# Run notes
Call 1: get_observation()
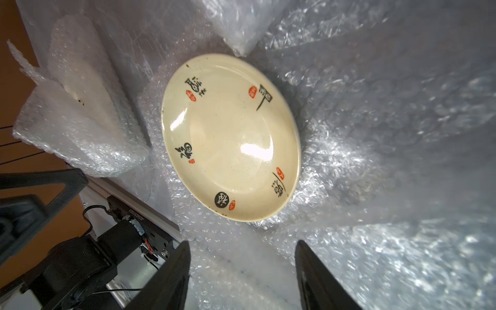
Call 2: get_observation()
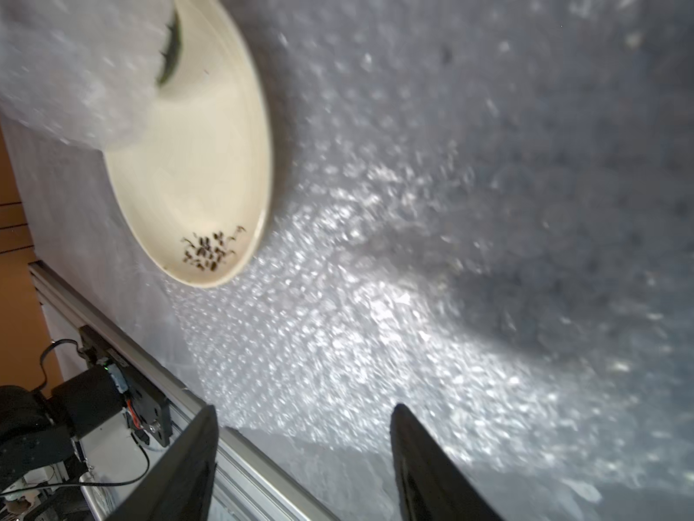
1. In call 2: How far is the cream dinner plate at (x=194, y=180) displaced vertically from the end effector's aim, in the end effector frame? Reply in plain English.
Looking through the wrist camera, the vertical separation between the gripper's forward line and the cream dinner plate at (x=194, y=180) is 45 mm up.
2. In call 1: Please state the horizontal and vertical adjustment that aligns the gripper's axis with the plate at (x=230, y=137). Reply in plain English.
The sideways and vertical offset from the gripper's axis to the plate at (x=230, y=137) is 14 mm left and 21 mm up.
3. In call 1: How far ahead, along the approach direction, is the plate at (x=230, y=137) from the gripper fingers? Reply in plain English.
The approach-axis offset between the TCP and the plate at (x=230, y=137) is 102 mm.
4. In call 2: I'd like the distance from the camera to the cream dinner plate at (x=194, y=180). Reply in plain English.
The cream dinner plate at (x=194, y=180) is at a depth of 185 mm.
